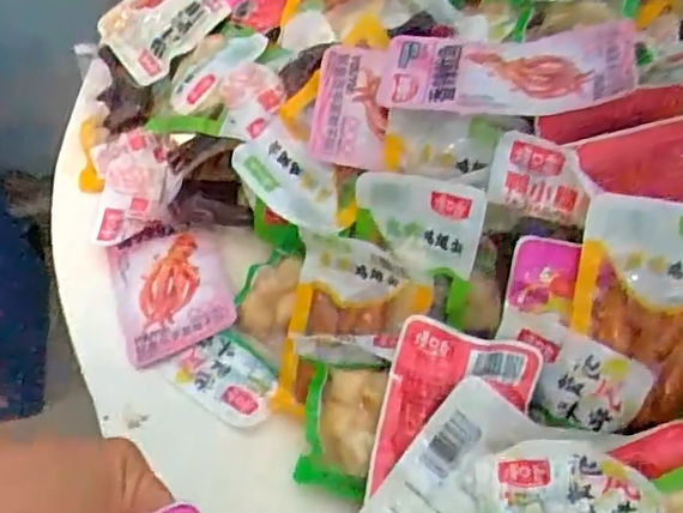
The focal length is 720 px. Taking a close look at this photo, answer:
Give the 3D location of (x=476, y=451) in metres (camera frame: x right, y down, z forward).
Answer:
(0.070, 0.101, 0.370)

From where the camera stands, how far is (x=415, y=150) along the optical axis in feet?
1.420

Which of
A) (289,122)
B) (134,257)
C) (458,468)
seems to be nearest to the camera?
(458,468)

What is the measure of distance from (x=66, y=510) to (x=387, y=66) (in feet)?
0.994

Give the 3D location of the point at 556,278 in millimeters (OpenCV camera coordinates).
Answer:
(116, 12, 387)

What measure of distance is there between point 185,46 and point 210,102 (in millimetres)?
152

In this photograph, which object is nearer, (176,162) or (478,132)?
(478,132)

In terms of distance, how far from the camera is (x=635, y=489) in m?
0.316

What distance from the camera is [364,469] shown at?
0.394 m

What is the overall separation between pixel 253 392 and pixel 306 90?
19.6 cm

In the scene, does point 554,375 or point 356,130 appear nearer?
point 554,375

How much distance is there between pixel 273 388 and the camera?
0.457 metres

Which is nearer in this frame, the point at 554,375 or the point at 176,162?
the point at 554,375

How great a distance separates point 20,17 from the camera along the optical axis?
2.388 feet

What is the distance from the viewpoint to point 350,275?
43.4cm

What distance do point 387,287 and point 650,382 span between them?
15.2 cm

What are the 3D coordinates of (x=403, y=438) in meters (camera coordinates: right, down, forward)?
(0.033, 0.098, 0.386)

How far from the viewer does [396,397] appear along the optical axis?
394 mm

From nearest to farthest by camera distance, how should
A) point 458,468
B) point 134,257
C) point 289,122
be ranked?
point 458,468
point 289,122
point 134,257

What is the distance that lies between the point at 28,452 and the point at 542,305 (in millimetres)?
263

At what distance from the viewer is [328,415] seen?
1.349 ft

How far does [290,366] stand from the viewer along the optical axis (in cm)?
44.0

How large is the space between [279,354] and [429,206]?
0.439 ft
